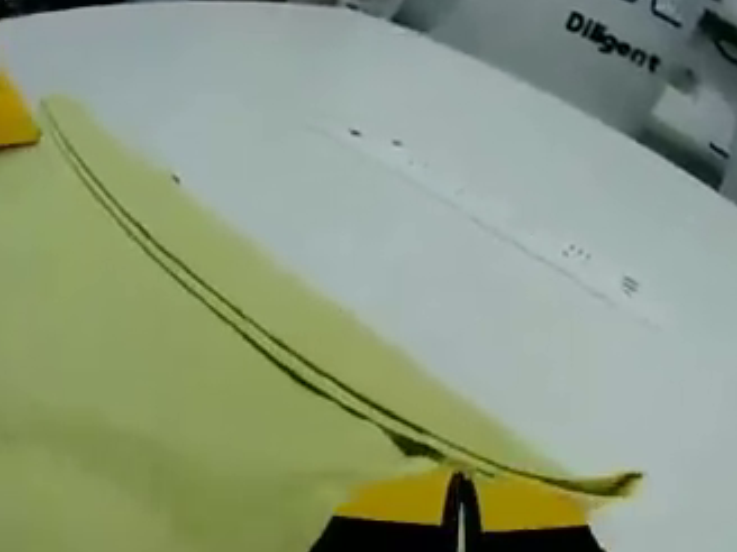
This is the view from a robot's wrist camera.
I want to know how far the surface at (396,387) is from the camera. I'd estimate 16.3 cm.
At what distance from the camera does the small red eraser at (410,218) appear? There isn't a small red eraser in this view.
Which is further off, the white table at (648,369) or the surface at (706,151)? The surface at (706,151) is the more distant one.
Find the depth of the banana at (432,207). I can't see the banana here.
